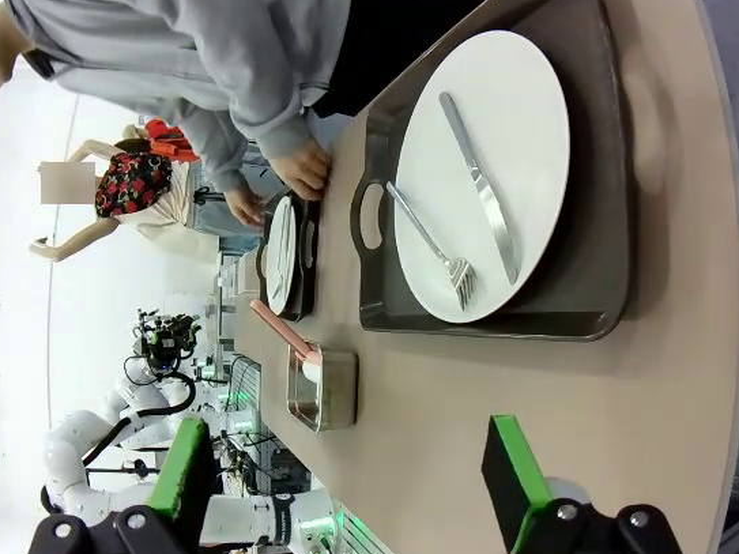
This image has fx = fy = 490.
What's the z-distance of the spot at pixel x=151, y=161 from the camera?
~1732 mm
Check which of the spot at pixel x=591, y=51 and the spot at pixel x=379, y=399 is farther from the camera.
The spot at pixel x=379, y=399
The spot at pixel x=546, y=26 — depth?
~358 mm
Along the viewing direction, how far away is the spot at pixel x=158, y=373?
~1252 mm
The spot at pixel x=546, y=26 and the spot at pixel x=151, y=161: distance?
~1703 mm
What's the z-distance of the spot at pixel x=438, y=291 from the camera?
~455 mm
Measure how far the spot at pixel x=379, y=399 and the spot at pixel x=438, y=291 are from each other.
~206 mm
